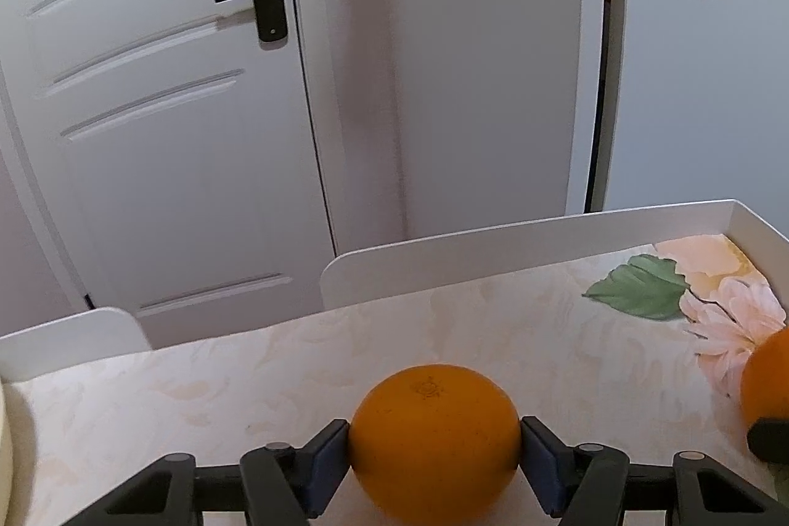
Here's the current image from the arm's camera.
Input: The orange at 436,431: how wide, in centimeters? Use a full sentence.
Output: The estimated width of the orange at 436,431 is 5.0 centimeters.
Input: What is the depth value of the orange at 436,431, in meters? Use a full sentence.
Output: Measured from the camera, the orange at 436,431 is 0.124 meters away.
